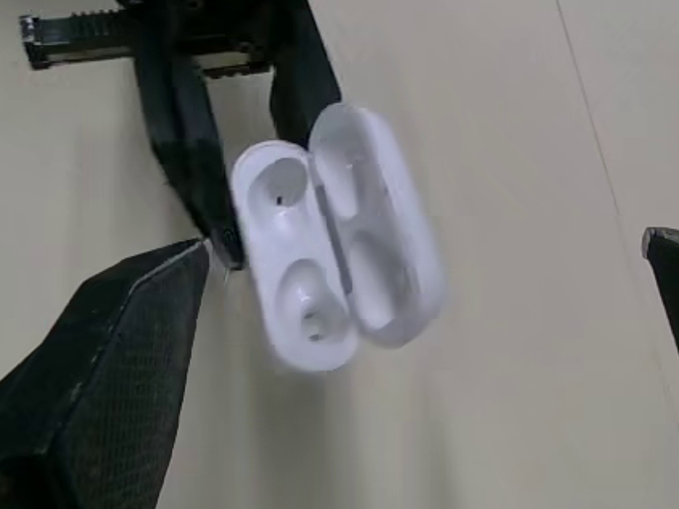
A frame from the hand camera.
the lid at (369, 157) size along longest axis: 2 in.
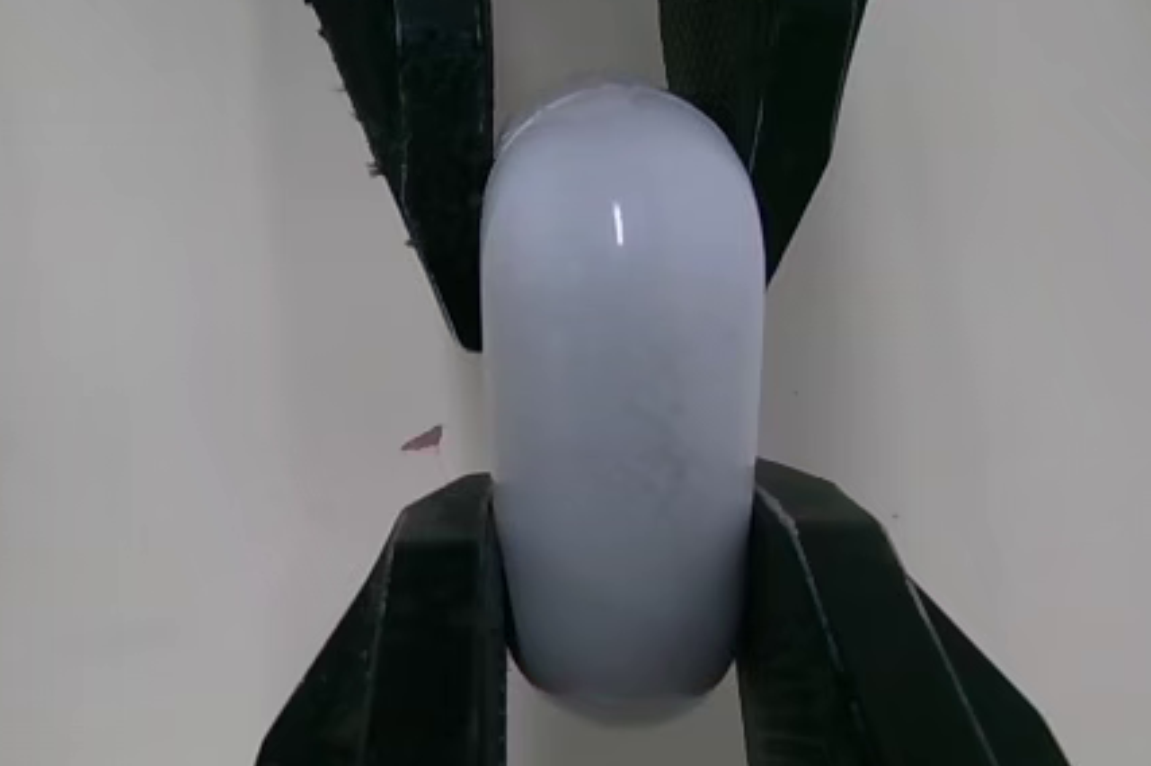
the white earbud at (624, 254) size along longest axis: 2 in.
